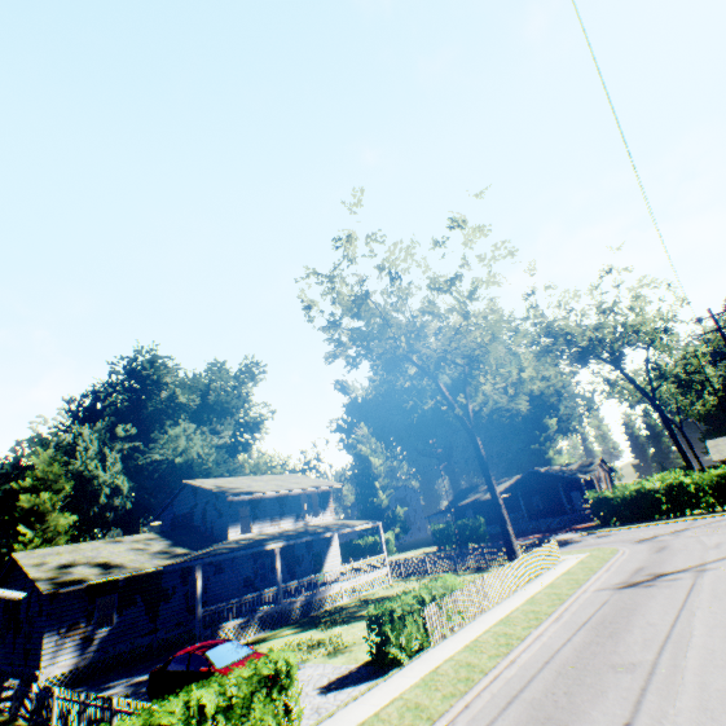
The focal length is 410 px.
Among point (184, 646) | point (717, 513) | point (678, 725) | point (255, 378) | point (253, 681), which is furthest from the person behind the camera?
point (255, 378)

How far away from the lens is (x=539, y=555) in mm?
23736

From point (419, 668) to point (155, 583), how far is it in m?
18.8

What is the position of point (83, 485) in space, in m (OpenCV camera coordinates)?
(-27.36, 12.07, 42.33)

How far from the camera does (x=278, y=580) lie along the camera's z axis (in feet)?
83.5

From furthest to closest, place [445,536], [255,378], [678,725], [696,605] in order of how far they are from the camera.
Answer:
[255,378] → [445,536] → [696,605] → [678,725]

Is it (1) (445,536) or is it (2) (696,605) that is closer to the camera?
(2) (696,605)

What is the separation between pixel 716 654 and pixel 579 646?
135 inches

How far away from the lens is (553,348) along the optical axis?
52.8 m

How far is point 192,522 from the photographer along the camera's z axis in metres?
33.0

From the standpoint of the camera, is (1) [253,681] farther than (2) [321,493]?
No

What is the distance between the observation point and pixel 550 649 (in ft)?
41.0

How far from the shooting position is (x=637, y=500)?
3650 centimetres

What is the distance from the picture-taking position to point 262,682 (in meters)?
10.2

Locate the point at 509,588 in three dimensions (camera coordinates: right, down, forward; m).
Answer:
(7.06, 10.83, 20.05)

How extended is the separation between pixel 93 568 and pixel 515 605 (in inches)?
861

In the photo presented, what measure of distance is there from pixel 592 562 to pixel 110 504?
136ft

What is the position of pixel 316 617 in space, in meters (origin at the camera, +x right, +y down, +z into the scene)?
(-2.67, 14.93, 24.97)

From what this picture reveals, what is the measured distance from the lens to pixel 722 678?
8.76 metres

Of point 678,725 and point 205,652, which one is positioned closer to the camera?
point 678,725

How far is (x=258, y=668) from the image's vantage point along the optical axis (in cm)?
1047

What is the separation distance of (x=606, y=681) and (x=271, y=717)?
7.96m

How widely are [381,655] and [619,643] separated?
748 centimetres
